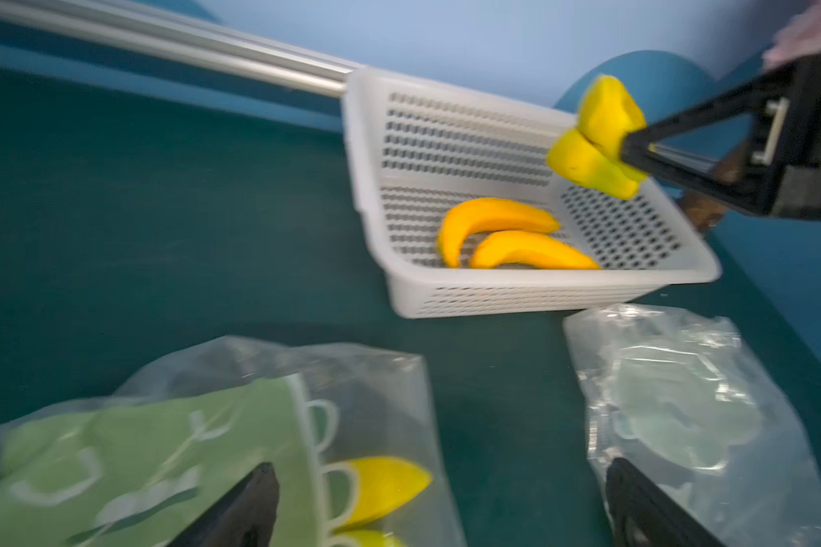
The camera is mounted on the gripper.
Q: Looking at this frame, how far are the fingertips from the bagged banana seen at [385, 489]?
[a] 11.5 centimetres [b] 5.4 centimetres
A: a
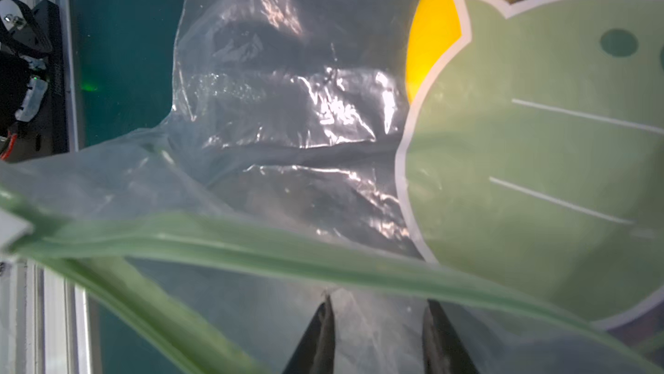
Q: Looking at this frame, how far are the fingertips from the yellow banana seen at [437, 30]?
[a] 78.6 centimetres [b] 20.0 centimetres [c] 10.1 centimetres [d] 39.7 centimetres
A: c
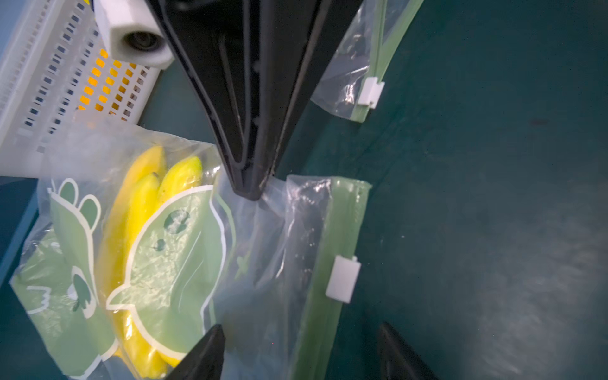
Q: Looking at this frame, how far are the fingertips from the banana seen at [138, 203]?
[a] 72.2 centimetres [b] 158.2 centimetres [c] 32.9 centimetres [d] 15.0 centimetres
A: d
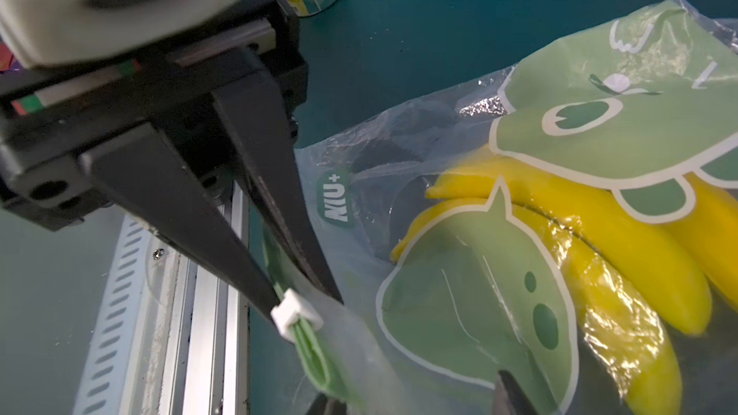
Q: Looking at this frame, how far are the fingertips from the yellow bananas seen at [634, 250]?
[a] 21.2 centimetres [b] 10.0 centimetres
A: b
